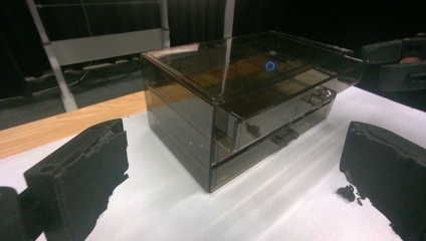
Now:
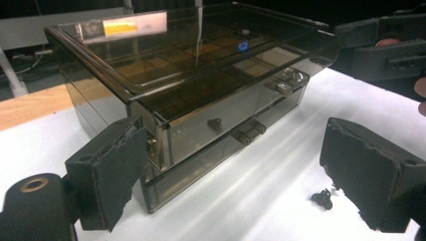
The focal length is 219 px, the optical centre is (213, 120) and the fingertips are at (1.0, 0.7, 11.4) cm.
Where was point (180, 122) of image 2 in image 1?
[247, 119]
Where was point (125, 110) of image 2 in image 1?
[211, 111]
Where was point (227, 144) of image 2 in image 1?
[267, 145]
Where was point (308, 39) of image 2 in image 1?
[337, 63]
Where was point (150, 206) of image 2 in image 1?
[210, 186]
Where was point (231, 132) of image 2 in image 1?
[270, 135]
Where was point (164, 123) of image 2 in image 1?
[239, 119]
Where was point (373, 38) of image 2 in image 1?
[396, 57]
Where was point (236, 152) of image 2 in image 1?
[273, 153]
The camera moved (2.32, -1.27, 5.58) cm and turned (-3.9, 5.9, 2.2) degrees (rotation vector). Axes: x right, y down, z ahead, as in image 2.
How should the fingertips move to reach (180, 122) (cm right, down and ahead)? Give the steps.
In image 1: (247, 119)
Lens distortion: small
Without the rotation = (247, 119) rotated by (3.9, -5.9, -2.2) degrees = (224, 103)
Disparity in x = 224 - 180 = 44 px
Pixels from centre = 224 - 213 = 11 px
Depth = (focal length * move right - pixels from centre * move ahead) / disparity = (219 * 2.32 - 11 * 5.58) / 44 = (508.08 - 61.38) / 44 = 446.7 / 44 = 10.2 cm
Right of the camera = (x - centre x) * depth / focal length = (180 - 213) * 10.2 / 219 = -1.5 cm
Down from the camera = (y - centre y) * depth / focal length = (122 - 120) * 10.2 / 219 = 0.1 cm
From the fingertips = (right, down, depth) - fingertips = (-1.5, 0.1, 10.2) - (1.0, 0.7, 11.4) = (-2.5, -0.6, -1.2) cm
Between the fingers? maybe
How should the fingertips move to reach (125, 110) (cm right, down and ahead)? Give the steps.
In image 1: (211, 111)
Lens distortion: small
Without the rotation = (211, 111) rotated by (3.9, -5.9, -2.2) degrees = (188, 96)
Disparity in x = 188 - 125 = 63 px
Pixels from centre = 188 - 213 = -25 px
Depth = (focal length * move right - pixels from centre * move ahead) / disparity = (219 * 2.32 - (-25) * 5.58) / 63 = (508.08 - (-139.5)) / 63 = 647.58 / 63 = 10.3 cm
Right of the camera = (x - centre x) * depth / focal length = (125 - 213) * 10.3 / 219 = -4.1 cm
Down from the camera = (y - centre y) * depth / focal length = (110 - 120) * 10.3 / 219 = -0.5 cm
From the fingertips = (right, down, depth) - fingertips = (-4.1, -0.5, 10.3) - (1.0, 0.7, 11.4) = (-5.1, -1.2, -1.1) cm
Between the fingers? no
